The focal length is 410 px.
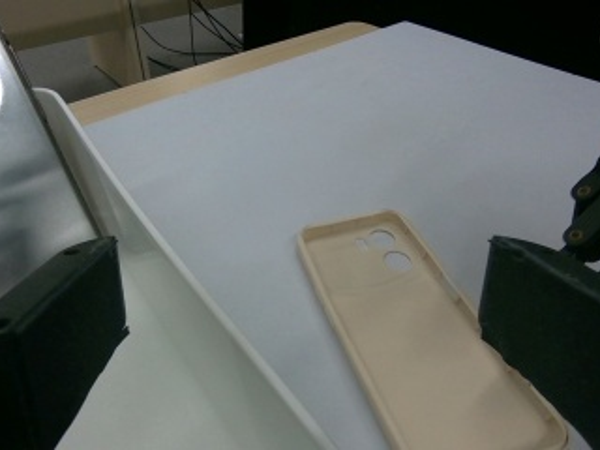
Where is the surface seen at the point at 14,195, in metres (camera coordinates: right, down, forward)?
(-0.162, -0.017, 0.218)

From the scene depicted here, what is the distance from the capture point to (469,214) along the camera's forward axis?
1.047 feet

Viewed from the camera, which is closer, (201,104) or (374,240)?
(374,240)

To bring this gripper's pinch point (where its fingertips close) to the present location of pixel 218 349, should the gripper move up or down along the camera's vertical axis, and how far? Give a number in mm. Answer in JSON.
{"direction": "down", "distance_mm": 38}

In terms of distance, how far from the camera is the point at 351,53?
544 millimetres

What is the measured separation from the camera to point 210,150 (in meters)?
0.359

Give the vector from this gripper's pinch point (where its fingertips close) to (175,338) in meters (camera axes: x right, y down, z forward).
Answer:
(-0.066, 0.052, 0.093)

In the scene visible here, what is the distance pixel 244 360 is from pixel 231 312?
11.5 centimetres

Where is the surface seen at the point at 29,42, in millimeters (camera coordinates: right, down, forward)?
(-962, -650, 1365)

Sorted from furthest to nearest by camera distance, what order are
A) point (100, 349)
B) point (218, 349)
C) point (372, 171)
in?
point (372, 171), point (218, 349), point (100, 349)

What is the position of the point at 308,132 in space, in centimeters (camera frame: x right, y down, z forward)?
(0.7, -8.9, 39.2)

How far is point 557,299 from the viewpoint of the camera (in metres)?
0.077

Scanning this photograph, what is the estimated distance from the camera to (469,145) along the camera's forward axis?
15.46 inches

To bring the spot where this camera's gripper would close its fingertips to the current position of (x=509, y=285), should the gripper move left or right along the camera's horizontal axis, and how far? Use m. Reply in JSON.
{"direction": "right", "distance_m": 0.043}

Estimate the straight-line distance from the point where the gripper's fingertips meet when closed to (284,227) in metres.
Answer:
0.181

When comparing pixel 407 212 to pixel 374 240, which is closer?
pixel 374 240

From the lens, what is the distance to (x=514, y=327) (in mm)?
87

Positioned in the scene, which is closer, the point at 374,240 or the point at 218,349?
the point at 218,349

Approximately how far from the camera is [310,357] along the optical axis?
0.222m

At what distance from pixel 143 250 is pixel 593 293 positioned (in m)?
0.160

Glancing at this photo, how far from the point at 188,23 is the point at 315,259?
2.220 metres

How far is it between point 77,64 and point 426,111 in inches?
86.27

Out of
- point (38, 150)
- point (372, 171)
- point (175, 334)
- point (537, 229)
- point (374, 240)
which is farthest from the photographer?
point (372, 171)

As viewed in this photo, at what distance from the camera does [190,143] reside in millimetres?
365

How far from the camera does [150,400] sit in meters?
0.196

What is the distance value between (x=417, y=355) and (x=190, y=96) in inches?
13.54

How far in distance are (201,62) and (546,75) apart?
6.098 ft
